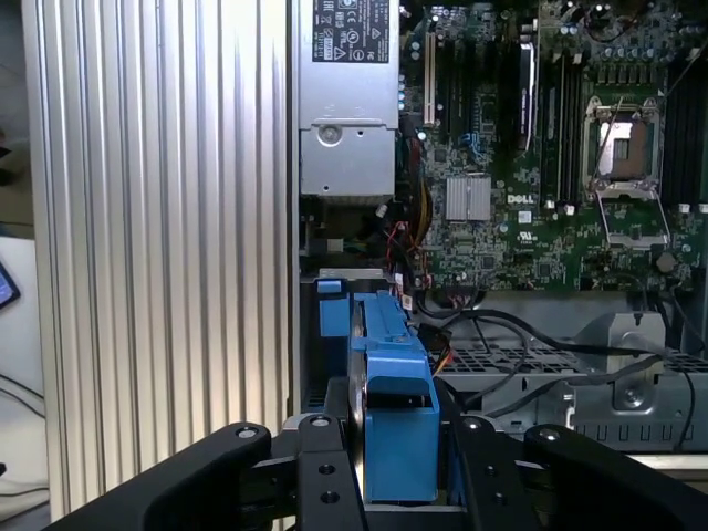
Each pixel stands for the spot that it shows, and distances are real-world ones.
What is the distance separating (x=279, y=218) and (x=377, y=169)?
188mm

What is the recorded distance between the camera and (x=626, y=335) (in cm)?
37.0

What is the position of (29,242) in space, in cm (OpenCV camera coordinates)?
(-42.4, -3.6, 56.2)

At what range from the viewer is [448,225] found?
0.440 metres

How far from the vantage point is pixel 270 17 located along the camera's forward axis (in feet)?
1.438

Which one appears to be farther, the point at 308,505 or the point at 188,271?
the point at 188,271

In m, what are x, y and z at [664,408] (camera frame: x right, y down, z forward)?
(0.269, 0.120, 0.376)

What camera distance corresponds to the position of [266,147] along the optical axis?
44.9 centimetres

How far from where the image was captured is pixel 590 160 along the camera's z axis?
0.438 meters

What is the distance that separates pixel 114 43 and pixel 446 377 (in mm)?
460

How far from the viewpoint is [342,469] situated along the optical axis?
93 millimetres

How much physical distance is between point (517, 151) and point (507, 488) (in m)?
0.349

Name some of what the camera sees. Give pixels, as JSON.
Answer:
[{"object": "cables", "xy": [520, 333]}]

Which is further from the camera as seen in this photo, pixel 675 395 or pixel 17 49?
pixel 17 49

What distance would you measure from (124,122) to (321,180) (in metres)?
0.282

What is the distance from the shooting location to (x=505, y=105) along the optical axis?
0.431m

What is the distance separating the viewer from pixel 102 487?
475 millimetres

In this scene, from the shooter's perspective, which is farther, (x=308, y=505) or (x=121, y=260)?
(x=121, y=260)
